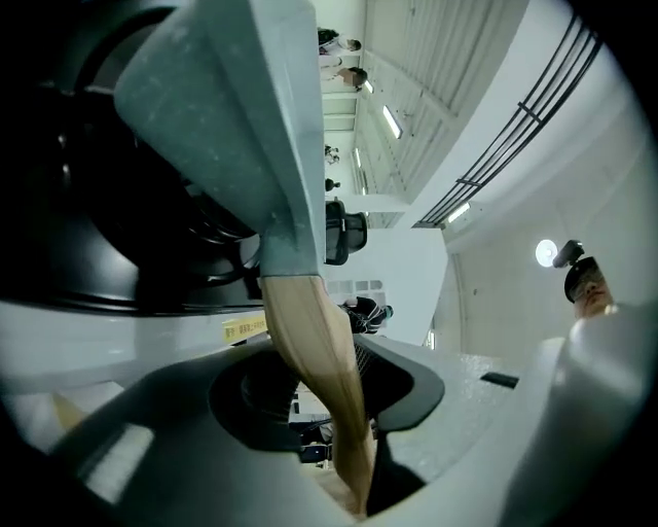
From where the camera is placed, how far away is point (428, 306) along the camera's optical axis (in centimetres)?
275.6

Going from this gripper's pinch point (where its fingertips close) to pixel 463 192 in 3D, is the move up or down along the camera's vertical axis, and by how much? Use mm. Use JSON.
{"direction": "up", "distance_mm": 1283}

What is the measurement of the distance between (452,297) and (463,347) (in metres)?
1.774

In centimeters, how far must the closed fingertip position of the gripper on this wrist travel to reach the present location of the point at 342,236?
95.0

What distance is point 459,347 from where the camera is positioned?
396.7cm

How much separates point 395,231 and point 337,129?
5006 millimetres

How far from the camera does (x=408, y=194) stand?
2.465 m

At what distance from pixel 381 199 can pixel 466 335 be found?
5.182 m

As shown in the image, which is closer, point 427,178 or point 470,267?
point 427,178

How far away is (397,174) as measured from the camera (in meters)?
3.123

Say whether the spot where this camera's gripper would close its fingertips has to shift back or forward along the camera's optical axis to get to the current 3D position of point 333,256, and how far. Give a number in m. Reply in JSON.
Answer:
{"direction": "forward", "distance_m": 0.928}

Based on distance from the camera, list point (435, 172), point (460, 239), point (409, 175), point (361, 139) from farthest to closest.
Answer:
point (361, 139), point (460, 239), point (409, 175), point (435, 172)

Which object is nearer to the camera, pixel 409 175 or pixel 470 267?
pixel 409 175

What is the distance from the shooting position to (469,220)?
339.8cm

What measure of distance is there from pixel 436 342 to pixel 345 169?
24.468ft

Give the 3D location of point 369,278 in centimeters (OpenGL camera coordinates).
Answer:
(79.3, -35.5, -289.4)

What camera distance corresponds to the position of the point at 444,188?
1.928 m

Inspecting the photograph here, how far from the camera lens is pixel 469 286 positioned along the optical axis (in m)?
3.971

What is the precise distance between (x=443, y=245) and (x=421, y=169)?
1801mm

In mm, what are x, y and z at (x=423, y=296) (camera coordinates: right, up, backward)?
(1908, -747, -2801)

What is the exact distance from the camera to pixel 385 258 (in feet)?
9.841

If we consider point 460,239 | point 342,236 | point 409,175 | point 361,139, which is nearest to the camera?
point 342,236

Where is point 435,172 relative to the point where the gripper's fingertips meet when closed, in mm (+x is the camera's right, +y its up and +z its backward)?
(1408, 1207, -1546)

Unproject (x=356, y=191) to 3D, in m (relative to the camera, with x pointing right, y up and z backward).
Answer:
(0.906, 2.177, -4.716)

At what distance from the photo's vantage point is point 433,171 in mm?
1684

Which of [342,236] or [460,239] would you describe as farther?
[460,239]

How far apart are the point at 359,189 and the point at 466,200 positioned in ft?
10.211
